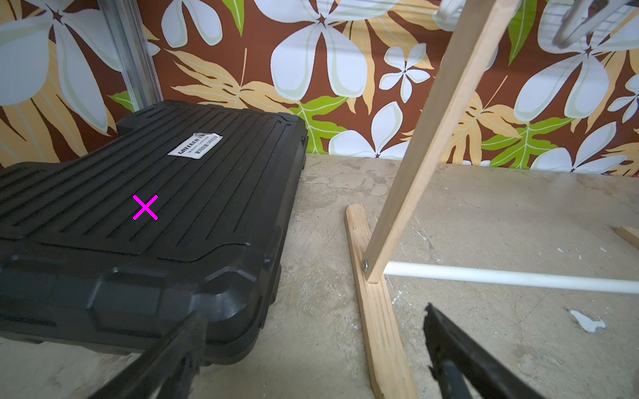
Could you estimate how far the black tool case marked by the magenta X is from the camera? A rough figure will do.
Close to 191mm.

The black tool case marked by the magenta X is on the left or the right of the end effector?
The black tool case marked by the magenta X? left.

